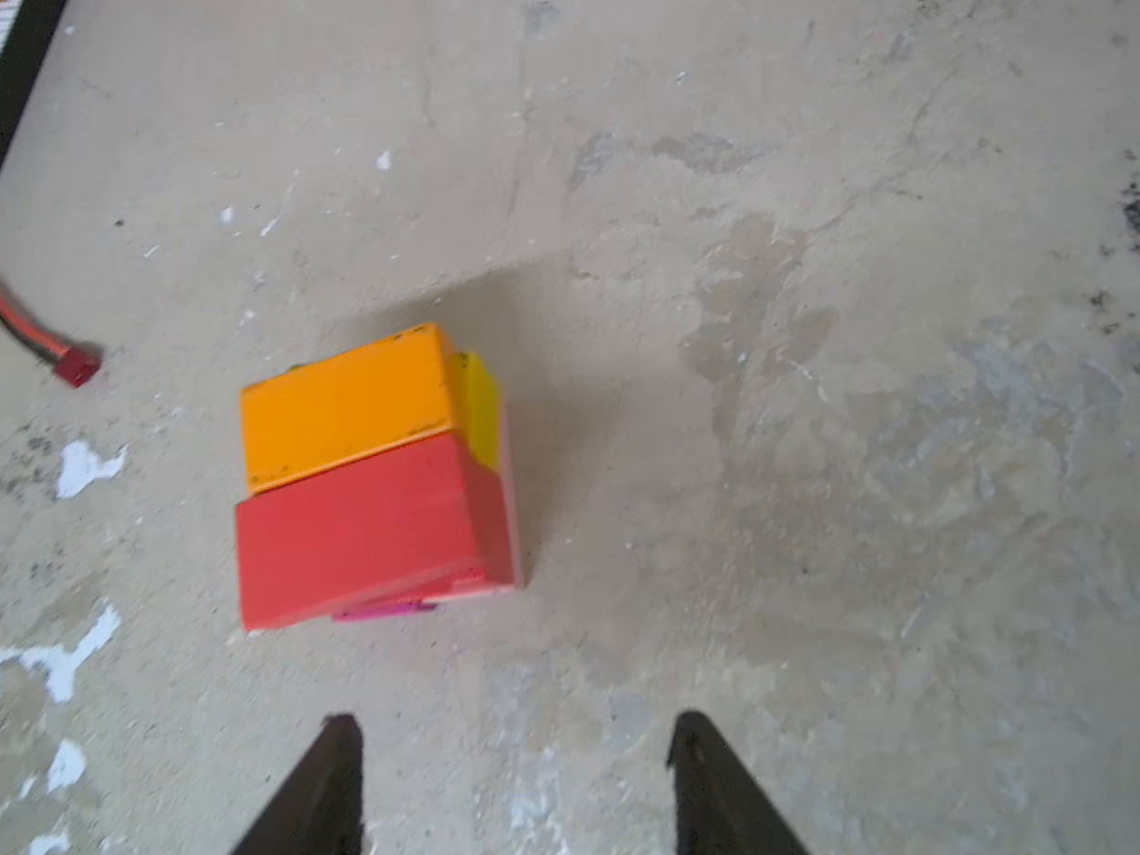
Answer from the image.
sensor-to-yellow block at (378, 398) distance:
158 mm
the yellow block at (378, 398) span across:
27 mm
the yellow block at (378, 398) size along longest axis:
60 mm
